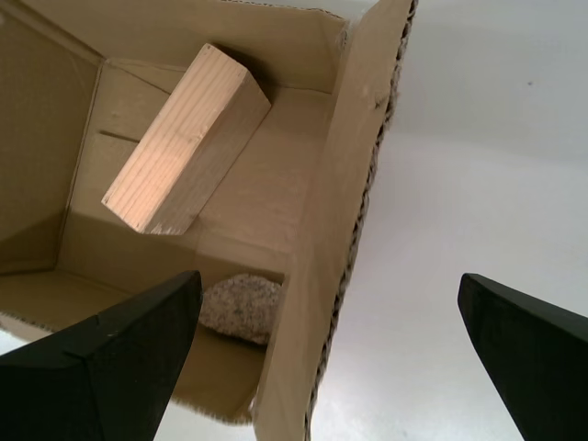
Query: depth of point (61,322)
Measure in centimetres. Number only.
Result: 19.9
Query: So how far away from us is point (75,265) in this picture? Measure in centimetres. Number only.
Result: 30.9
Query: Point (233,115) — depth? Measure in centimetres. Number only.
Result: 23.4
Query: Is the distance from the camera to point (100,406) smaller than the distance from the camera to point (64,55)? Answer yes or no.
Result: Yes
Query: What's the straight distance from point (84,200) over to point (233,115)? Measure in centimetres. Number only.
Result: 16.9
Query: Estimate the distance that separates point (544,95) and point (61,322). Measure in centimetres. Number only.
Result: 33.4
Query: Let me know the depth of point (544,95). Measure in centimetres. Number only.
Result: 24.0
